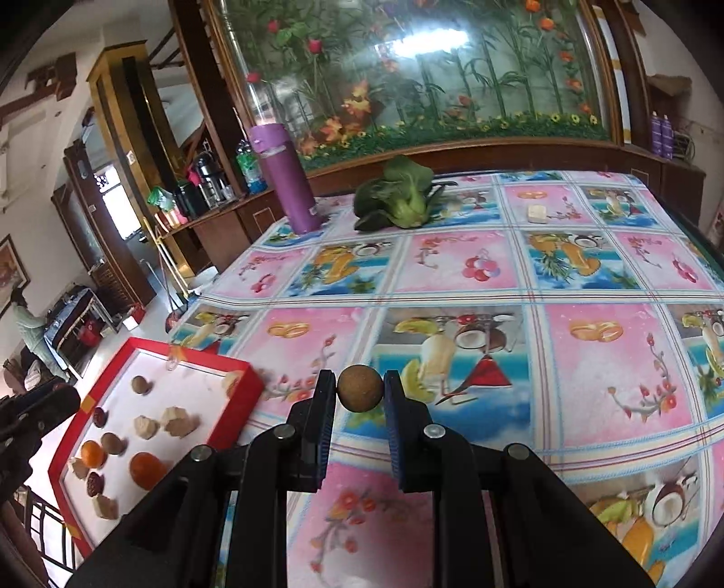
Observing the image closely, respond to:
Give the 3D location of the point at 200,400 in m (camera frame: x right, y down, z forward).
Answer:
(-0.152, 0.091, 0.224)

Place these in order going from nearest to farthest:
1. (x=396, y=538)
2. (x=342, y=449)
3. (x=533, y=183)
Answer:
(x=396, y=538), (x=342, y=449), (x=533, y=183)

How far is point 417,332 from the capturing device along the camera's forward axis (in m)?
0.227

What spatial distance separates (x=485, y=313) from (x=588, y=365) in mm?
99

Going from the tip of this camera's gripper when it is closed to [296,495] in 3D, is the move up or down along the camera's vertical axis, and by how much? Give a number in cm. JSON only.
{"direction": "down", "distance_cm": 8.4}

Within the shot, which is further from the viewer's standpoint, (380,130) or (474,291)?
(380,130)

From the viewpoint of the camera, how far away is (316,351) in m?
0.247

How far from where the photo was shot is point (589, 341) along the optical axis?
0.521 feet

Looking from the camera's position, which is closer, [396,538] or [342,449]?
[396,538]

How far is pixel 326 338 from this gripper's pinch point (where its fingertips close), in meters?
0.131

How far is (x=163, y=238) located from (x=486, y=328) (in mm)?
2138

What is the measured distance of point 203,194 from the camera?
58.12 inches

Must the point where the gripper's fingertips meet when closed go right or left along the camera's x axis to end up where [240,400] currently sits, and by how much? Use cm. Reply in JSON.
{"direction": "left", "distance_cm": 9.5}

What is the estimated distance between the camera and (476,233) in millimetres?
325

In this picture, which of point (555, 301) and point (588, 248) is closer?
point (555, 301)

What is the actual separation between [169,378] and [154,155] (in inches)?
84.02

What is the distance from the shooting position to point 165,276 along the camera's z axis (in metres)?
1.979

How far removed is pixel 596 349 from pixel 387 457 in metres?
0.172

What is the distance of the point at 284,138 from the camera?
0.408 meters

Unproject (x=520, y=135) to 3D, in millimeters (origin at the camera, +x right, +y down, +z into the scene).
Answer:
(706, -747, 900)

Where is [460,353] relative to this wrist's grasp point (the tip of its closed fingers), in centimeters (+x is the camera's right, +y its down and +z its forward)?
(7.5, -0.1, 6.8)

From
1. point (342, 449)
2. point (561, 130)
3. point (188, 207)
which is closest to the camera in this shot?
point (342, 449)

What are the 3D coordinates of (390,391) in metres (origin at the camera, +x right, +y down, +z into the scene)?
(0.012, 0.033, 0.103)

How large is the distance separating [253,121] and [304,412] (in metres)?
1.561

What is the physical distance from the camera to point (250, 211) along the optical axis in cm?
137.2

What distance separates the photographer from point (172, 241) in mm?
1703

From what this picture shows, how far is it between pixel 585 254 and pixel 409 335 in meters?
0.228
